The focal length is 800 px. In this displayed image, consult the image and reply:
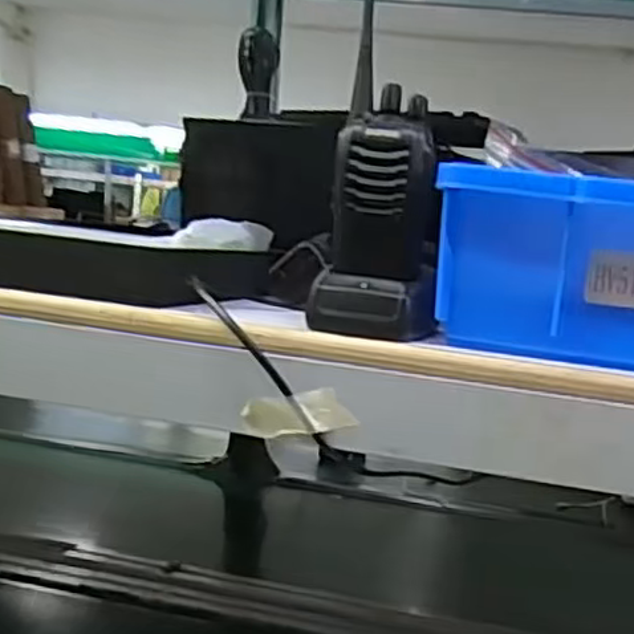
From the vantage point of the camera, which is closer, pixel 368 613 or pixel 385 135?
pixel 385 135

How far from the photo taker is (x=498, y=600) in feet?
4.88

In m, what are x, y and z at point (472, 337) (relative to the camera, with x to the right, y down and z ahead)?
(0.088, 0.012, 0.444)

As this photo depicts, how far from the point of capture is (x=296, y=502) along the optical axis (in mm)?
1701

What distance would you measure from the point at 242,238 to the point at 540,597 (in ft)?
3.73

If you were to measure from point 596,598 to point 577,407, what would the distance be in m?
1.19

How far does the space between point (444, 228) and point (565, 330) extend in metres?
0.09

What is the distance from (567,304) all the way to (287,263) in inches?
8.99

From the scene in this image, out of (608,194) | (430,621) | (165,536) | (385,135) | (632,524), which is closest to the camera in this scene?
(608,194)

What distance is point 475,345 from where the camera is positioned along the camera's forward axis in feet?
1.46

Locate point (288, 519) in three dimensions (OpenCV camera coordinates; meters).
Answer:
(-0.060, 0.436, 1.706)

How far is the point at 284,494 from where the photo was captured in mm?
1726

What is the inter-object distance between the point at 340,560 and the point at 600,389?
1407mm

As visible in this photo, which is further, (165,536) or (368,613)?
(165,536)

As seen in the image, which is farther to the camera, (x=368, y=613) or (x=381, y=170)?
(x=368, y=613)

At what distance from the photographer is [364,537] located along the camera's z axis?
171.1cm

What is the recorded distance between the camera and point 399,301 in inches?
17.53

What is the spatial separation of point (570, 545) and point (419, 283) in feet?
3.87

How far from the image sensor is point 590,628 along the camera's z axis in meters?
1.42

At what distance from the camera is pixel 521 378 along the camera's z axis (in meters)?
0.42

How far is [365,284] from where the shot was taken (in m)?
0.46

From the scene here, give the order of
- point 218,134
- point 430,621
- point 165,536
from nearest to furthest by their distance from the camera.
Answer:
point 430,621, point 218,134, point 165,536

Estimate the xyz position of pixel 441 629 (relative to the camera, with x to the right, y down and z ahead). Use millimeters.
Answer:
(146, 372, 906)
